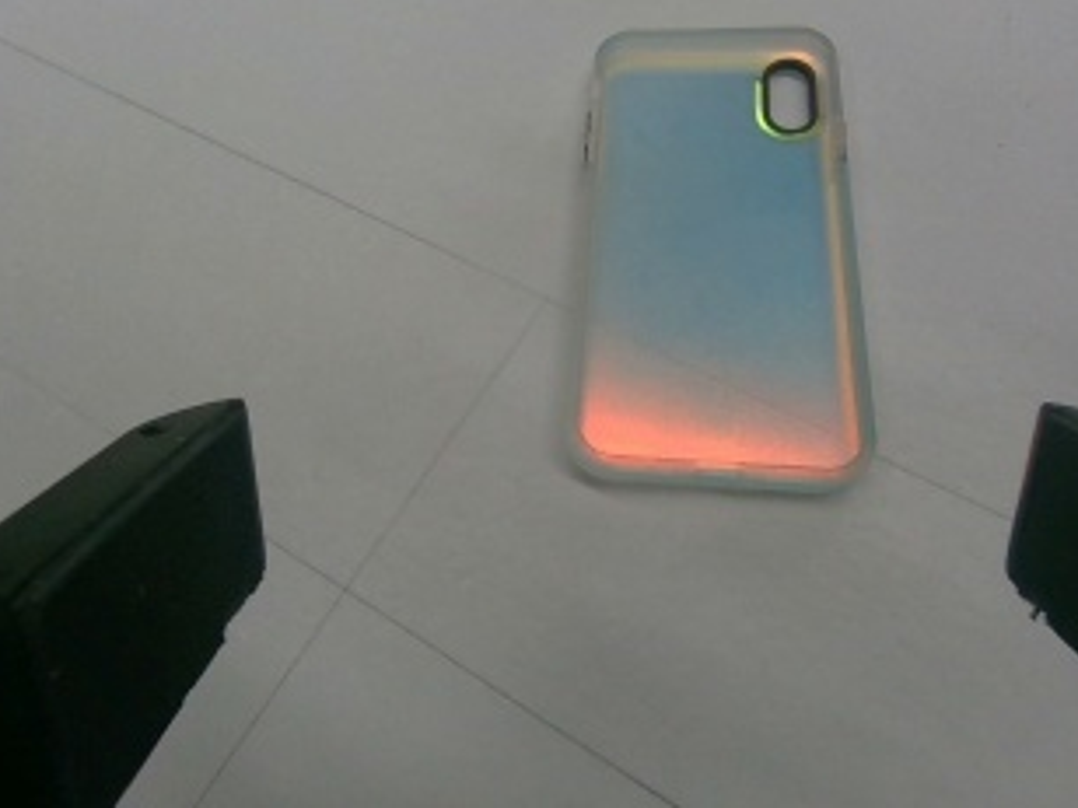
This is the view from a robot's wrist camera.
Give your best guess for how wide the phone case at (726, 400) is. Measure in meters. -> Probably around 0.073 meters.
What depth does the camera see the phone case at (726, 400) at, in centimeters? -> 19.7 centimeters or so.
